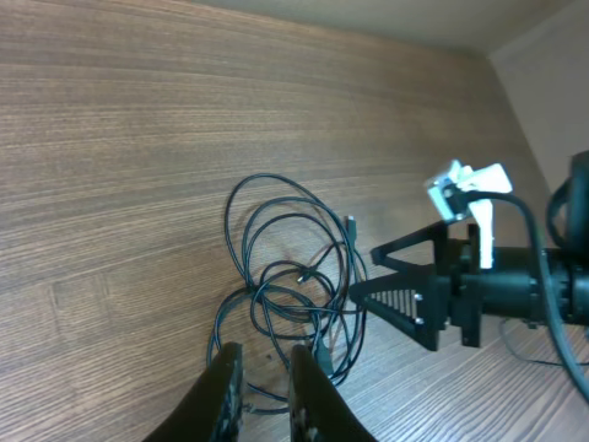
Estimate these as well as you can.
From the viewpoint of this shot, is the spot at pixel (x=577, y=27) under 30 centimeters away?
no
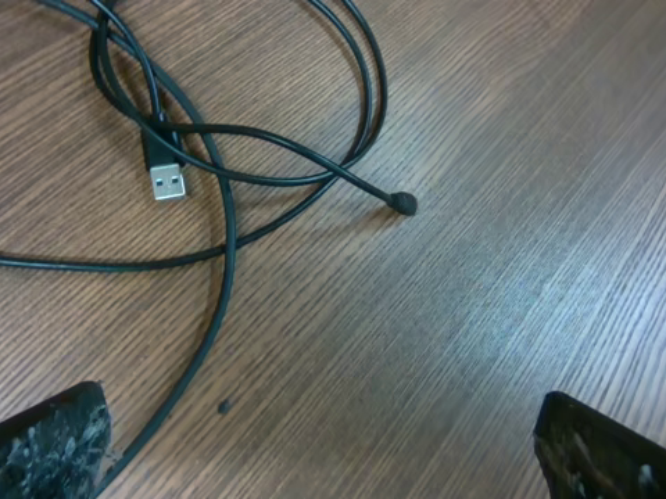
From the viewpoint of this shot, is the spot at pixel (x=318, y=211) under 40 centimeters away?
yes
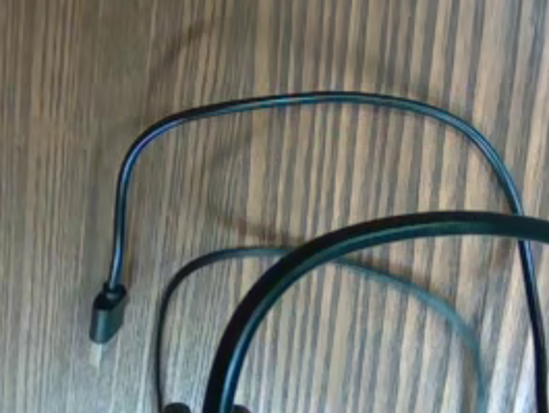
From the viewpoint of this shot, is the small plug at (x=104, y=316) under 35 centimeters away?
yes
